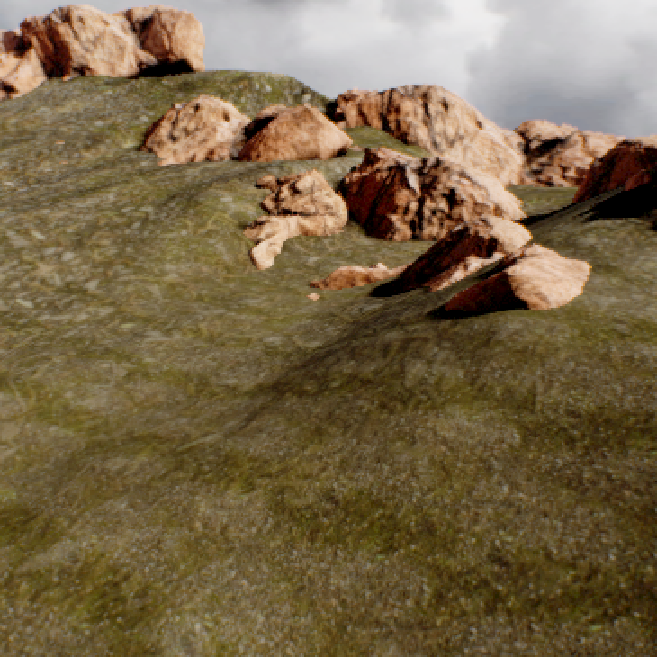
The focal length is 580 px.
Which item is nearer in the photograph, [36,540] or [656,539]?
[656,539]

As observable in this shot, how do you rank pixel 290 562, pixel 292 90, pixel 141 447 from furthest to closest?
pixel 292 90 > pixel 141 447 > pixel 290 562

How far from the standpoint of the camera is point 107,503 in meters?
11.2

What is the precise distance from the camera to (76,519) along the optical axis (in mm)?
10875

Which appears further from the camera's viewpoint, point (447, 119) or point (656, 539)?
point (447, 119)

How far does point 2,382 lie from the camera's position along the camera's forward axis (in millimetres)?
17388

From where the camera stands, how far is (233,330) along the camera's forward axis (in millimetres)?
21492

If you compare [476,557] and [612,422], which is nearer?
[476,557]

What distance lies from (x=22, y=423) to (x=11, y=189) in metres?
36.7

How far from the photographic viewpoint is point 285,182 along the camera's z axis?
38.2 metres

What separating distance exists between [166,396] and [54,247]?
61.1 feet

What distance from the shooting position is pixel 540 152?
220 ft

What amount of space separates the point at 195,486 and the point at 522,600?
20.2ft

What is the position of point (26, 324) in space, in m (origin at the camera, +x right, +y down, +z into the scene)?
(-12.29, -0.21, 22.99)

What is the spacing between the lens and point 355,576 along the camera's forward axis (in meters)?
8.94

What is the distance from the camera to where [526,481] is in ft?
32.2

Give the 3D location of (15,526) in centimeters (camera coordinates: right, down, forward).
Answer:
(-592, 369, 1094)

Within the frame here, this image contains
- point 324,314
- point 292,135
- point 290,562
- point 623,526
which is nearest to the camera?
point 623,526

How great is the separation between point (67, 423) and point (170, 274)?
14105mm

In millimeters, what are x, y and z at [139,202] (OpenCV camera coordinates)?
(-12238, -8210, 36288)

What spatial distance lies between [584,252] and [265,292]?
1381 centimetres

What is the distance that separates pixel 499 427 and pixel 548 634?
4.06m

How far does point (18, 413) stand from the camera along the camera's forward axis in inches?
608
